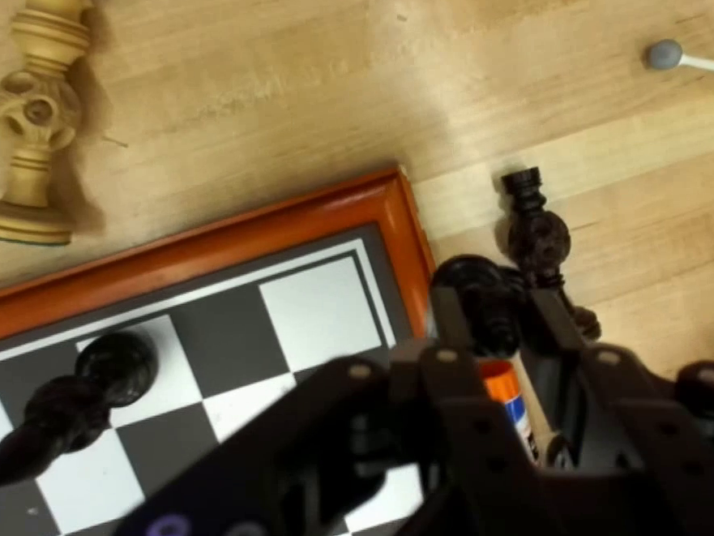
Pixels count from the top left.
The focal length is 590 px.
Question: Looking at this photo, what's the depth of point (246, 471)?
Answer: 3.6 in or so.

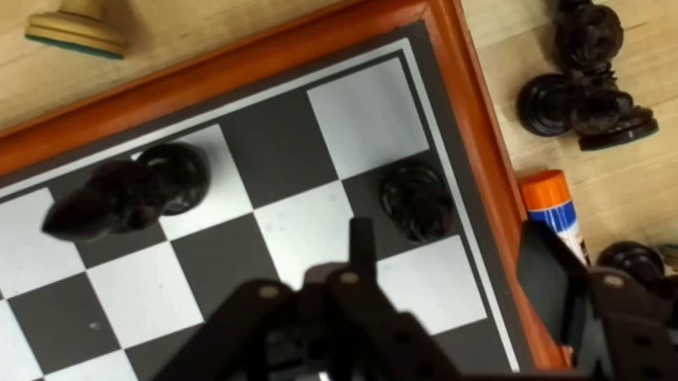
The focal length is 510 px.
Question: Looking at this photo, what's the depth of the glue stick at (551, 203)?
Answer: 8.5 in or so.

